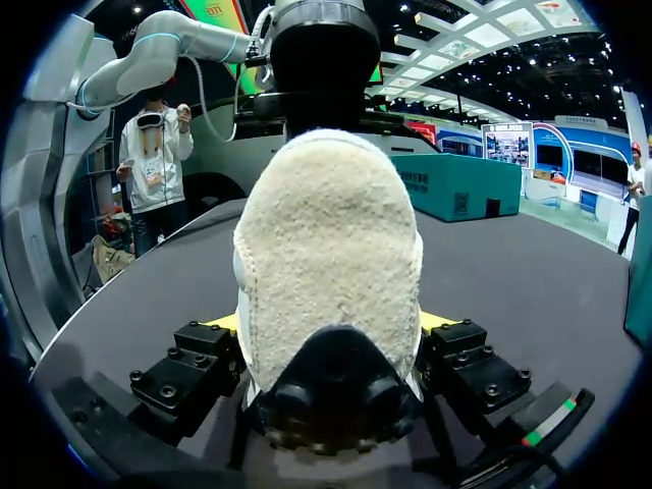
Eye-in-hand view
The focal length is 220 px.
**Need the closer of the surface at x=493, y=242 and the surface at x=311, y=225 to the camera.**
surface at x=311, y=225

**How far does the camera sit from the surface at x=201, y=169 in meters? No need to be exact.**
2.34

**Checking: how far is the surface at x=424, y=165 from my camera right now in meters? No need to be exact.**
0.45

